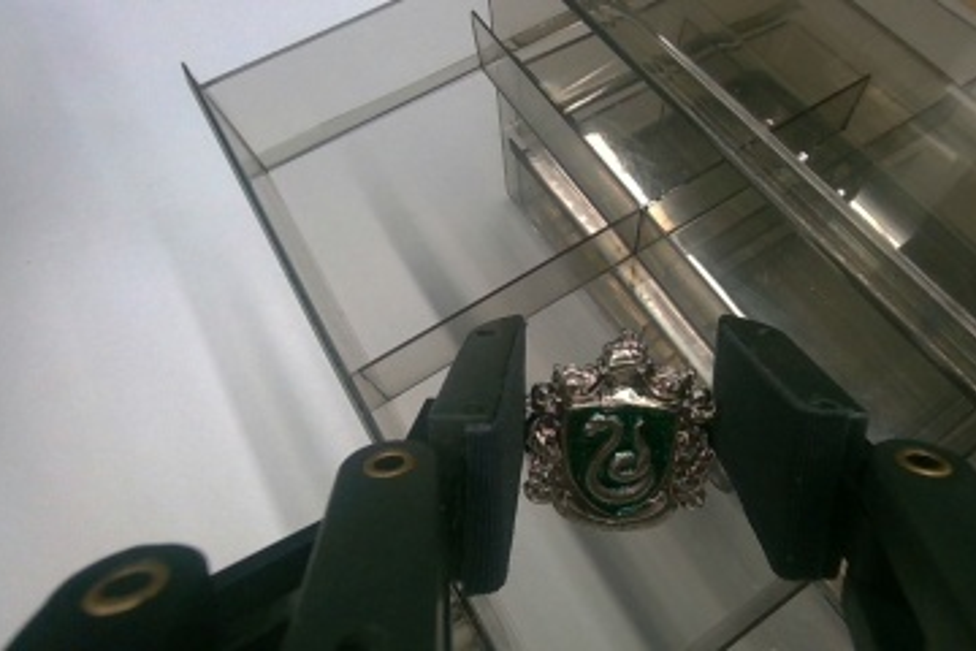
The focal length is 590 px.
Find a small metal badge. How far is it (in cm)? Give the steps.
Position in the image: (619, 416)
Opposite edges: (530, 425), (706, 434)
Size in pixels = √((706 − 530)² + (434 − 425)²) = 176 px
True size ≈ 2.6 cm
Depth = focal length × true size ÷ size in pixels = 590 × 2.6 ÷ 176 = 8.7 cm
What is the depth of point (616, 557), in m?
0.174
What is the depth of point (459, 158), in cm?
24.1
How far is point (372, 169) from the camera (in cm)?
23.8
